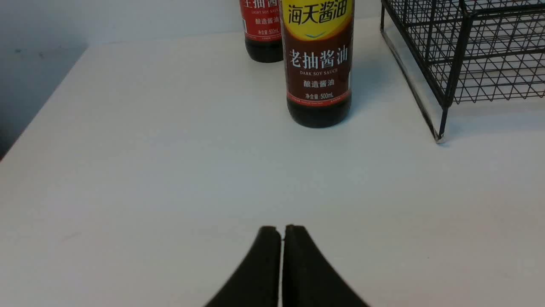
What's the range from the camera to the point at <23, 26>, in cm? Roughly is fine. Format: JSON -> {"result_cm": 56}
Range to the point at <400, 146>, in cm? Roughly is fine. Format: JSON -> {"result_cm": 35}
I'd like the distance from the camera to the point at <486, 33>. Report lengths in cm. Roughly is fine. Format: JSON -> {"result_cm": 48}
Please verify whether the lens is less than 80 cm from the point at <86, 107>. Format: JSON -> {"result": true}
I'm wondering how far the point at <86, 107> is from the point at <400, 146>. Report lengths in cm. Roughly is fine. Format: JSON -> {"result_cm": 35}
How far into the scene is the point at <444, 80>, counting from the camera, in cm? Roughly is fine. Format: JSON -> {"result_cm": 36}
